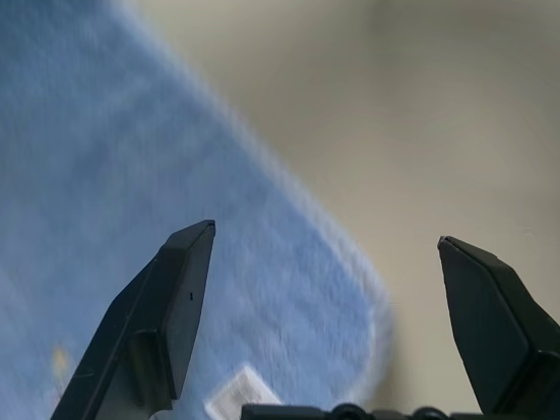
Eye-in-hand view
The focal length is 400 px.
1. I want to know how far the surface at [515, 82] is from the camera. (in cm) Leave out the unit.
18.2
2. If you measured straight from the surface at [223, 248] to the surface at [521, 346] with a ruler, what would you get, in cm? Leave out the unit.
12.6
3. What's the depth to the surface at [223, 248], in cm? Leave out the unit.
17.9
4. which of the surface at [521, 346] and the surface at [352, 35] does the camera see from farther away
surface at [352, 35]
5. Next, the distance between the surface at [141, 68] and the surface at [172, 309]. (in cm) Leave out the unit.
15.6
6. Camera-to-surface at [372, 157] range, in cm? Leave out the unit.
18.2
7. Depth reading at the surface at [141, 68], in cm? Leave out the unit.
20.2
